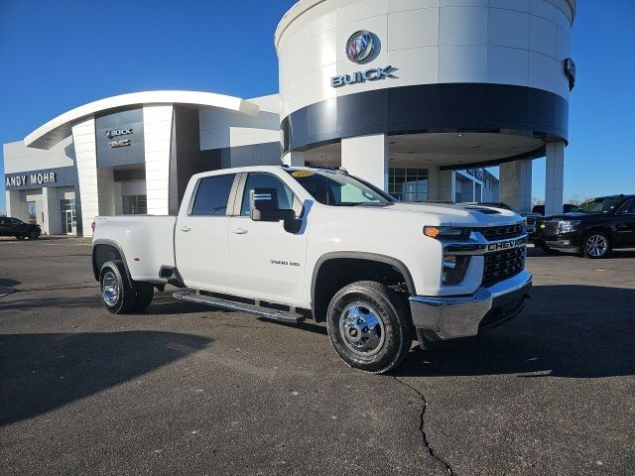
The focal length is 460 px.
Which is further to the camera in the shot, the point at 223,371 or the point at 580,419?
the point at 223,371

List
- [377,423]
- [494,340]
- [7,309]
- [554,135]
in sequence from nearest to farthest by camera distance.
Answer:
[377,423] → [494,340] → [7,309] → [554,135]

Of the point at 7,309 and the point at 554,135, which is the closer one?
the point at 7,309

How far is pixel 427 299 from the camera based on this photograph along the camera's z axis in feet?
12.2

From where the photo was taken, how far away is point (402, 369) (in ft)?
14.0

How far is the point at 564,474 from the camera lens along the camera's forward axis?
258cm

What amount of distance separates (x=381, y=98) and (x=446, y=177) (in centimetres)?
1443

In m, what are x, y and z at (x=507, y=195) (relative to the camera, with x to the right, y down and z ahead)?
(10.93, -2.43, 26.28)

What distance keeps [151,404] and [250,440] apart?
105 cm

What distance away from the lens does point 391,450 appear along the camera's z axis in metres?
2.87

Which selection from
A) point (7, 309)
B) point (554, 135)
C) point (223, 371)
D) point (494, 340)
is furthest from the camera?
point (554, 135)

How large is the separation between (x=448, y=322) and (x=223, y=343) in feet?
8.74

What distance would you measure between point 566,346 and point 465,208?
198cm

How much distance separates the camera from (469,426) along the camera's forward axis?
3160 millimetres

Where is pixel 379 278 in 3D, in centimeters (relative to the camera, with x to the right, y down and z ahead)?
(62, 40, 457)

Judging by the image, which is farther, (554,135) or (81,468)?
(554,135)

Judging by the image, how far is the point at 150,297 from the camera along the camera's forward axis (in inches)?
273

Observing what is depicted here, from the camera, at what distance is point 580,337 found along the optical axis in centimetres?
518

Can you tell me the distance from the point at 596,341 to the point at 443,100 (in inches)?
556

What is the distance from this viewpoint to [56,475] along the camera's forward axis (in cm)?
264

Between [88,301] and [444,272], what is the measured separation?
6526 mm

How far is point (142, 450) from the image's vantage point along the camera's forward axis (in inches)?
114

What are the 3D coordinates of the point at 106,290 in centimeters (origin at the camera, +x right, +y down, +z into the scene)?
(-320, 79, 693)
